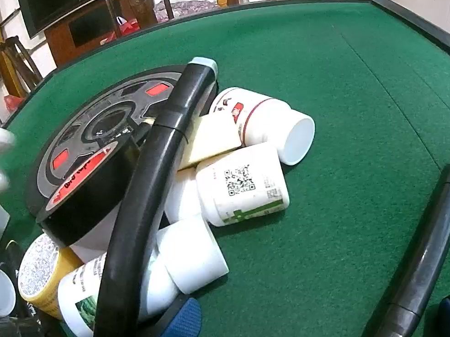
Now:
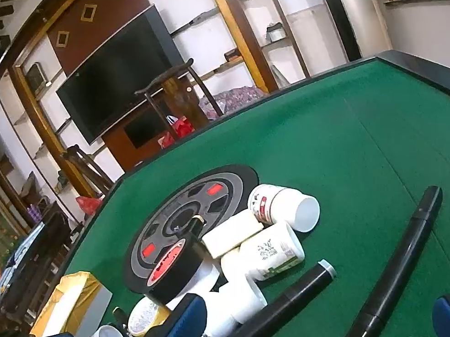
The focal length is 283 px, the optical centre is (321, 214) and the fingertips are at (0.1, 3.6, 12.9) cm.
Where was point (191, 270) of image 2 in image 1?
[110, 192]
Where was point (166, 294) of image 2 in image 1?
[72, 230]
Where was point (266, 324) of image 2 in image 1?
[228, 300]
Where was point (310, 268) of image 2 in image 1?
[295, 218]
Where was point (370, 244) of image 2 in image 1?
[381, 199]
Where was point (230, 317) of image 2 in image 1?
[170, 280]
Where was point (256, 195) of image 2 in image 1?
[227, 99]
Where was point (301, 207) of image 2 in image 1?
[295, 129]
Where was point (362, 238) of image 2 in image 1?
[368, 189]
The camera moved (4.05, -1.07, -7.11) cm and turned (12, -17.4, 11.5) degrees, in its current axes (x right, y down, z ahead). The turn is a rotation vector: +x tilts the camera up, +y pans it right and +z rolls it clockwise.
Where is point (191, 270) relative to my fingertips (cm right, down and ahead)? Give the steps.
In image 1: (110, 192)
Lens distortion: too large to triangulate
Depth ≈ 18.3 cm
Right of the camera ≈ -9.3 cm
Down from the camera ≈ 4.0 cm
Offset = (right, down, depth) − fingertips = (-9.3, 4.0, 18.3) − (0.1, 3.6, 12.9) = (-9.4, 0.4, 5.4) cm
Between the fingers? no
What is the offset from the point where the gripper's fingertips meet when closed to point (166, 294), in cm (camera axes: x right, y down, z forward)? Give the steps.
In image 1: (72, 230)
Lens distortion: too large to triangulate
Depth ≈ 17.7 cm
Right of the camera ≈ -11.2 cm
Down from the camera ≈ 5.9 cm
Offset = (right, down, depth) − fingertips = (-11.2, 5.9, 17.7) − (0.1, 3.6, 12.9) = (-11.3, 2.3, 4.8) cm
Between the fingers? no
